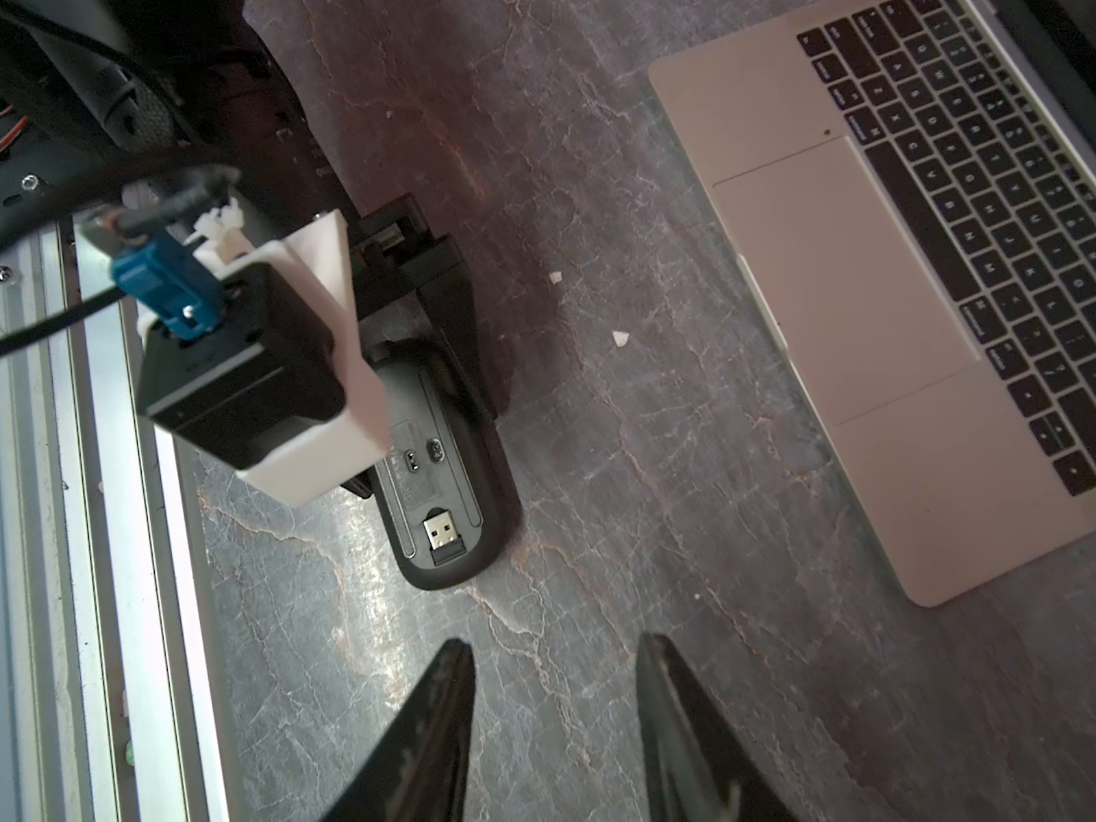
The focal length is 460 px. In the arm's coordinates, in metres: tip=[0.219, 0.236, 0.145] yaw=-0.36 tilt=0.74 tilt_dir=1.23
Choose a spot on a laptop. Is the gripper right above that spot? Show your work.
Laptop: at (966, 218)
Going straight down, the gripper lands at: (558, 595)
Offset right in the image ≈ 0.227 m
Offset up in the image ≈ 0.187 m
Image right, in the arm's axes = (cos(yaw), sin(yaw)) = (cos(-0.36), sin(-0.36)) = (0.936, -0.352)
Image up, in the arm's axes = (-sin(yaw), cos(yaw)) = (0.352, 0.936)
Move = offset right * image right + offset up * image up = 0.227 * (0.936, -0.352) + 0.187 * (0.352, 0.936) = (0.278, 0.095) m
New position = tip + move = (0.219, 0.236) + (0.278, 0.095) = (0.497, 0.331) m
Distance to move = sqrt(0.278^2 + 0.095^2) = 0.294 m
Lined up (within 0.02 m)? 0.294 >= 0.02, so no
